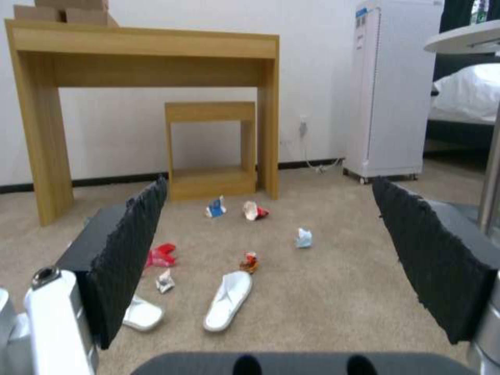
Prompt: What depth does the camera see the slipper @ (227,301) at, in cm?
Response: It's 81.9 centimeters away.

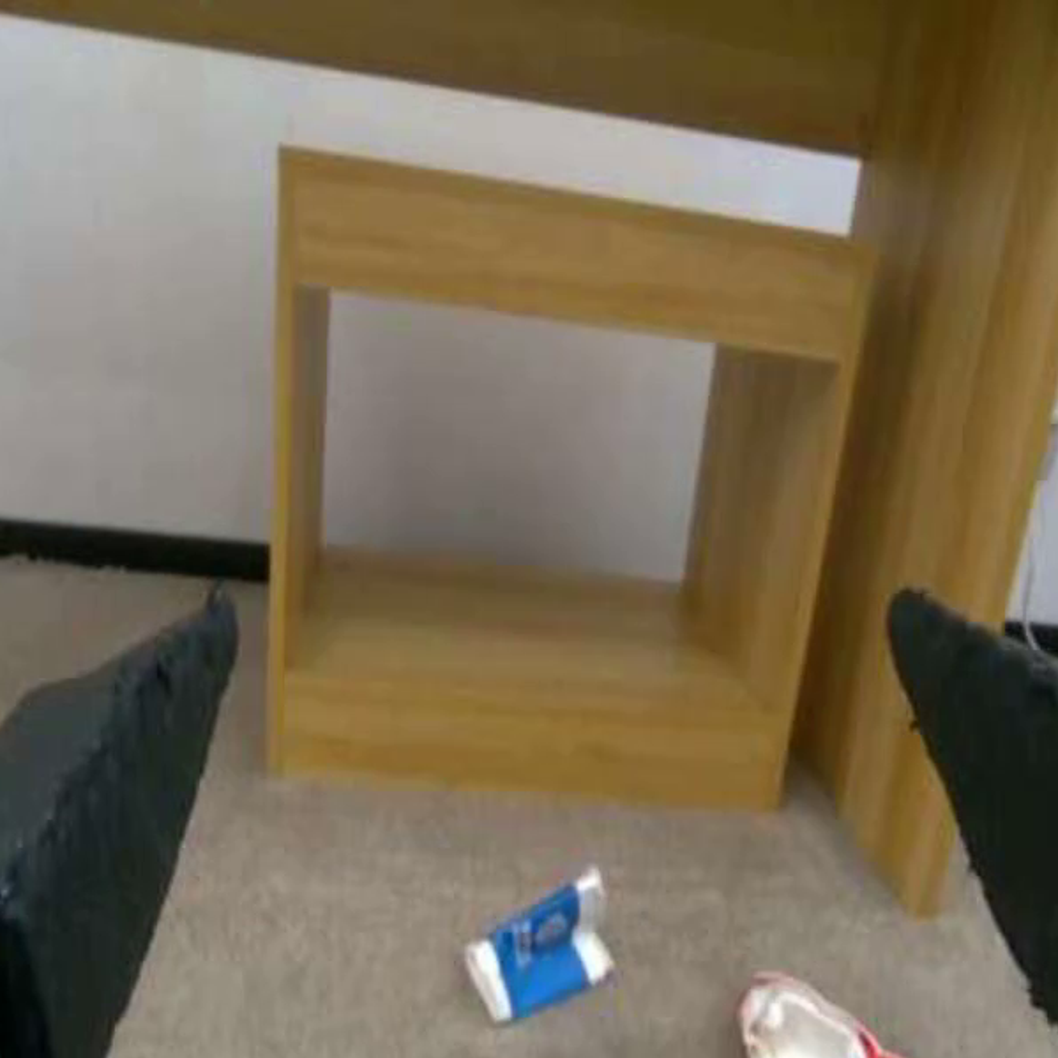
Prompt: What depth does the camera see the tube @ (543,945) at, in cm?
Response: It's 69.4 centimeters away.

